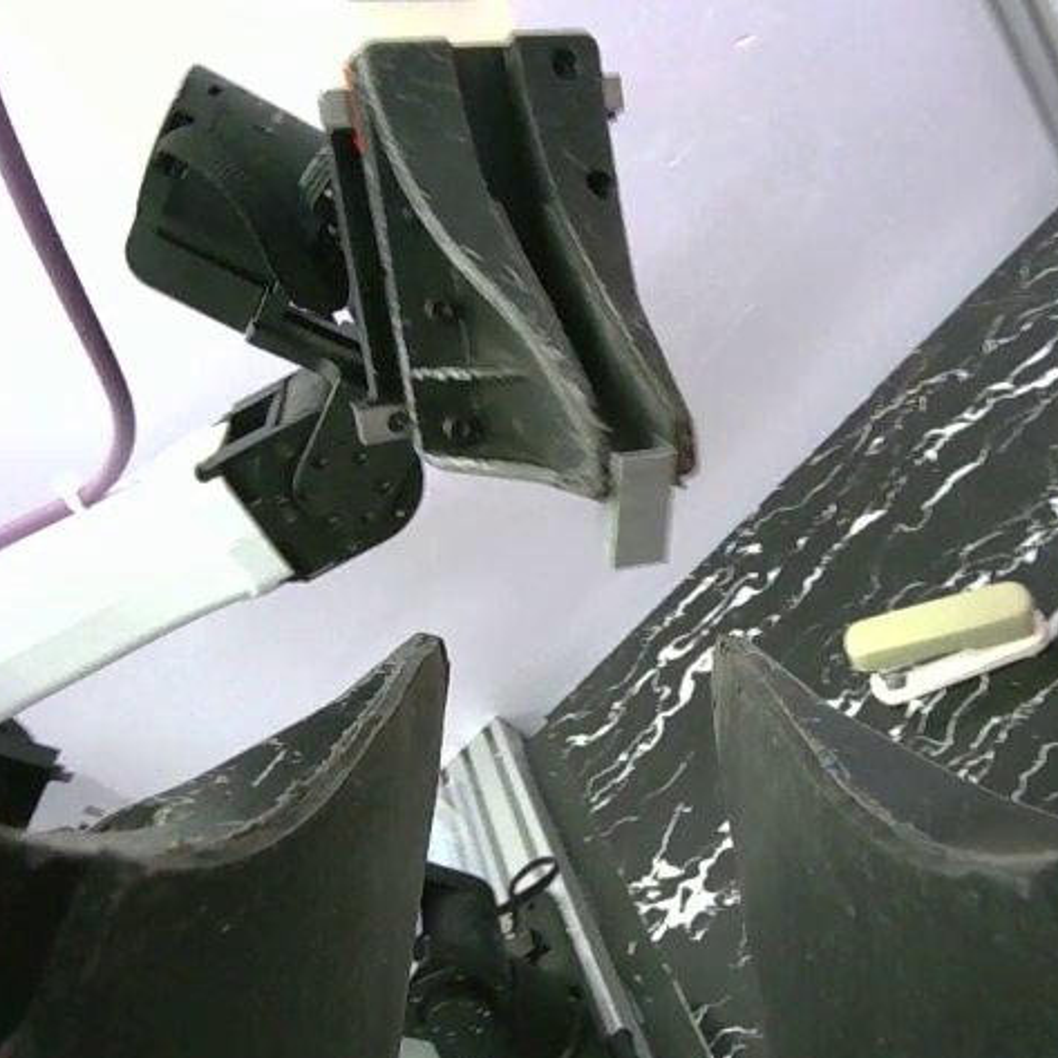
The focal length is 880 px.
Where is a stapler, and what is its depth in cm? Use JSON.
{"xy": [920, 649], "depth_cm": 49.9}
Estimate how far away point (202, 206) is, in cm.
27.0
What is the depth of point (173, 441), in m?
0.634
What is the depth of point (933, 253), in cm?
76.2
